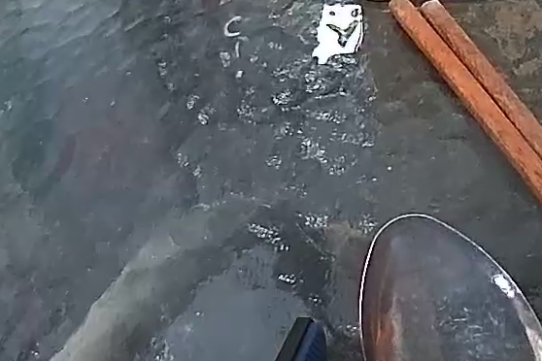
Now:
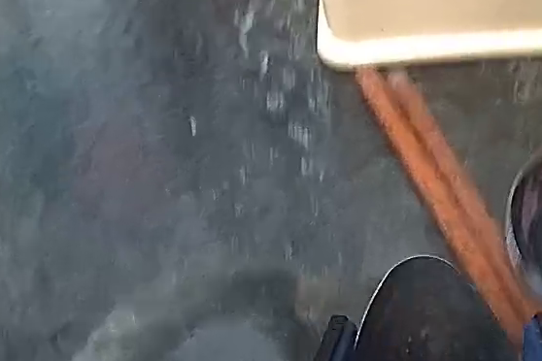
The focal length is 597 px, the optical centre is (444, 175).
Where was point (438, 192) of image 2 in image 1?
[486, 106]
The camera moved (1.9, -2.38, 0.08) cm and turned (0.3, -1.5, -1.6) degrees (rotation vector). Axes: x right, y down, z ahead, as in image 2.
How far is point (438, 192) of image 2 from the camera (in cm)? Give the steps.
Same point in image 1: (486, 106)
Lens distortion: small
Without the rotation = (486, 106) rotated by (-0.3, 1.5, 1.6) degrees = (504, 110)
Parallax in y = 110 - 192 = -82 px
Pixels from centre = 110 - 175 = -65 px
Depth = (focal length * move down - pixels from centre * move ahead) / parallax = (597 * (-2.38) - (-65) * 0.08) / (-82) = (-1420.86 - (-5.2)) / (-82) = -1415.66 / (-82) = 17.3 cm
